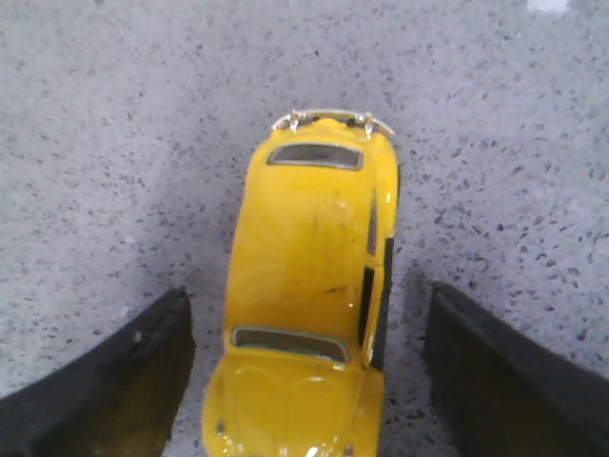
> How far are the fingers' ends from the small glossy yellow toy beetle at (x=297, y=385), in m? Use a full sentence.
The small glossy yellow toy beetle at (x=297, y=385) is located 0.010 m from the end effector's fingertips.
